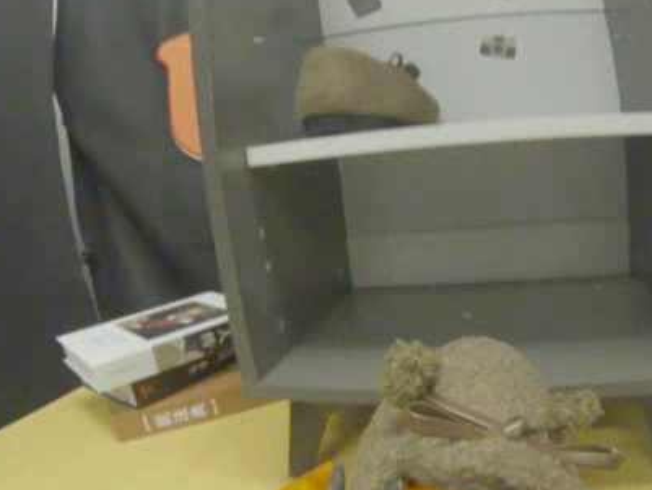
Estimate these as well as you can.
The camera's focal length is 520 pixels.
(1) What's the range from the camera to the point at 444,51?
Solution: 57.7 centimetres.
(2) Tell me how far into the scene the point at 488,59 sits, measured from the camera.
Solution: 56.1 centimetres.
(3) Which one is more in the foreground, the point at 75,39 or the point at 490,65?
Solution: The point at 490,65.
(4) Is the point at 103,70 nearer to the camera than the point at 145,438, or the other way round?
Solution: The point at 145,438.
(5) Does the gap between the lens and the point at 98,383 exceed 80 centimetres? Return a boolean.
Solution: False
(6) How far from the point at 145,438 is the point at 103,70?
Solution: 80.3 centimetres.
